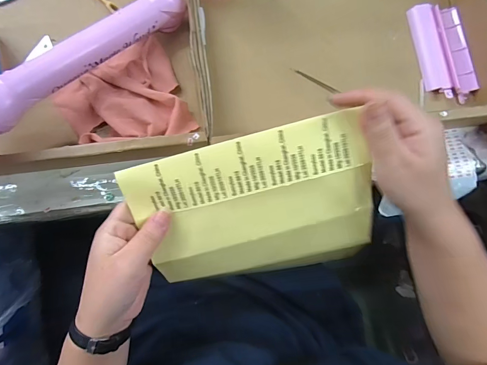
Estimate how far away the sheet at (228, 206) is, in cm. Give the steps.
Endpoints: (132, 218), (370, 156)
Physical span ≈ 22.5 cm
Span in the image = √((370 - 132)² + (218 - 156)²) = 246 px
Focal length ≈ 320 px
Depth = focal length · physical span / span in the image = 320 · 22.5 / 246 = 29.3 cm
